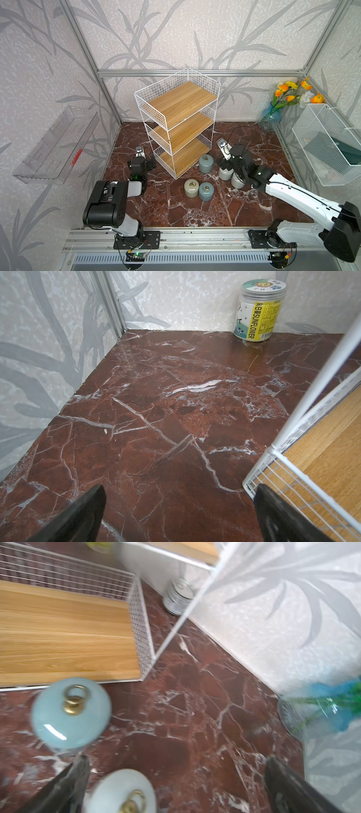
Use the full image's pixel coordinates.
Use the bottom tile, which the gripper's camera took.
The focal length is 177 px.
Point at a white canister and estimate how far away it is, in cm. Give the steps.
Pixel: (120, 792)
Edges: (91, 793), (155, 793)
Size in pixels = 155 - 91 = 64 px
True size: about 7.1 cm
Depth = focal length * true size / size in pixels = 177 * 7.1 / 64 = 19.6 cm
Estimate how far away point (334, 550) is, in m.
0.35
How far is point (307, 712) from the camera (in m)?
0.48
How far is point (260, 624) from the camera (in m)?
0.50
